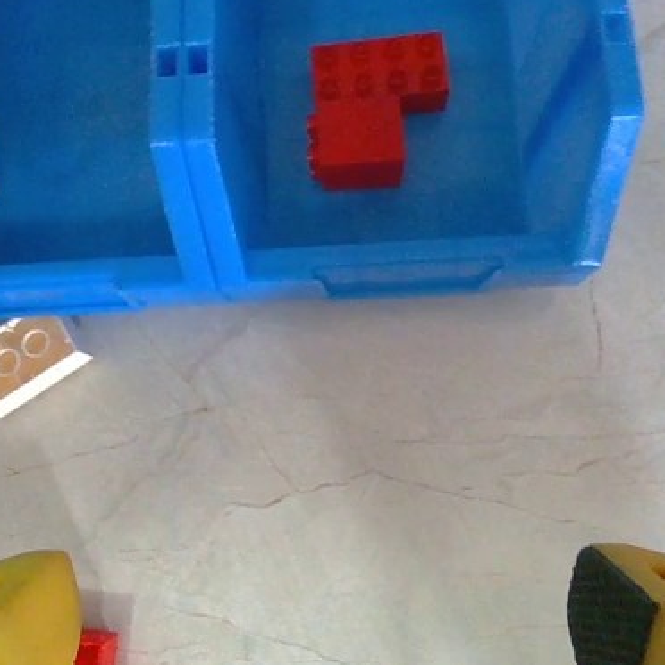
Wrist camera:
1. Determine if the end effector, advanced 160 mm along its pointing direction, would still be short of the loose cream brick @ x=9, y=370. Yes or no?
yes
2. Between the blue tray @ x=199, y=258 and the red bricks @ x=367, y=106, which lies closer to the gripper fingers?
the blue tray
3. Is the loose cream brick @ x=9, y=370 located at the right of the gripper, in this picture? Yes or no?
no
